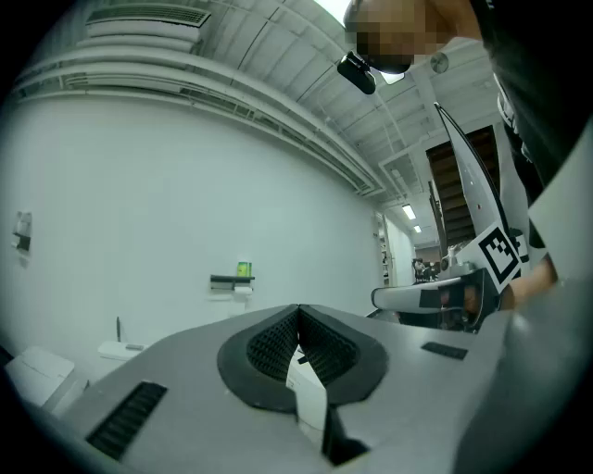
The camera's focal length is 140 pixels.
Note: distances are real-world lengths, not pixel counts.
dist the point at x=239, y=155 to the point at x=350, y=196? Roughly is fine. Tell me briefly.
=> About 1.8 m.
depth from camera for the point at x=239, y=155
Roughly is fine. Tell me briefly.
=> Around 1.1 m.
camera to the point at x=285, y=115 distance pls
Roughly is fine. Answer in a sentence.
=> The depth is 1.1 m.
